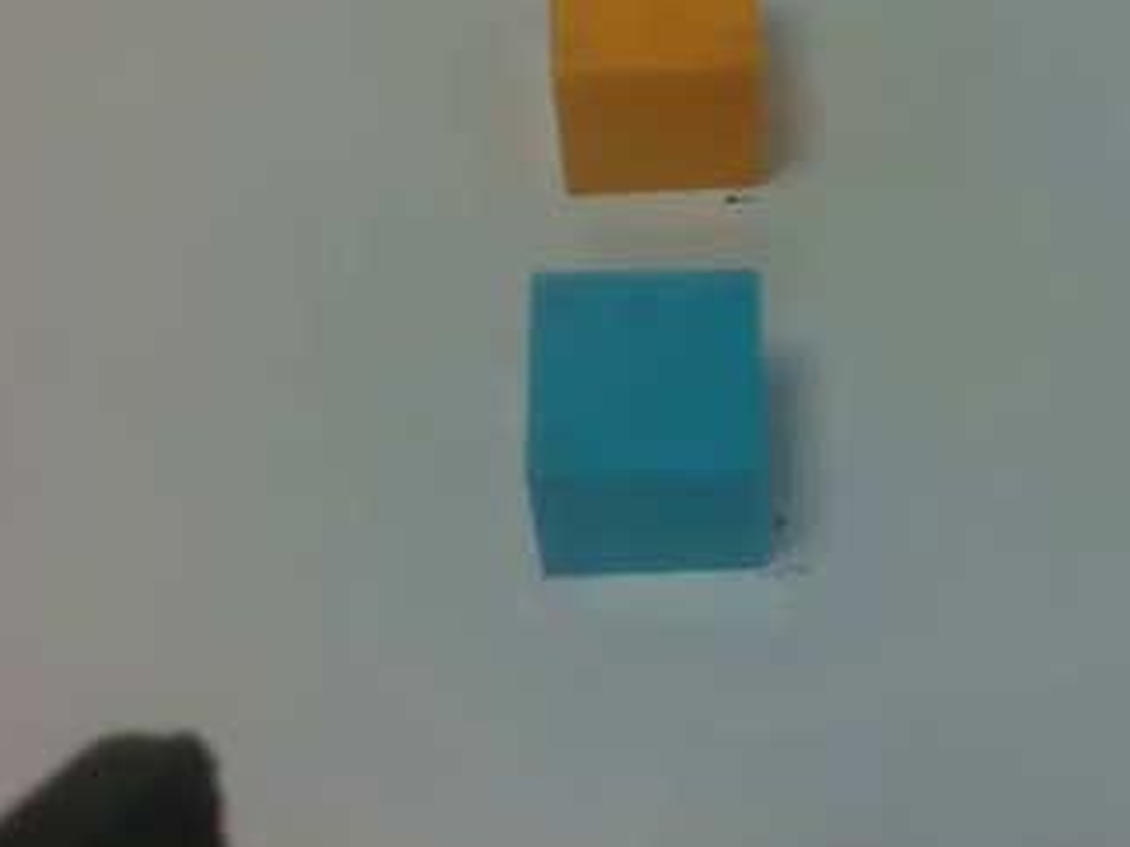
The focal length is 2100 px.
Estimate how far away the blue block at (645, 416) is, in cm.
38.2
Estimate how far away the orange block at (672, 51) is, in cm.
41.0
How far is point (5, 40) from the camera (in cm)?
46.7
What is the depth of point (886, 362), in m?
0.41
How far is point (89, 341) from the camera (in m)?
0.42
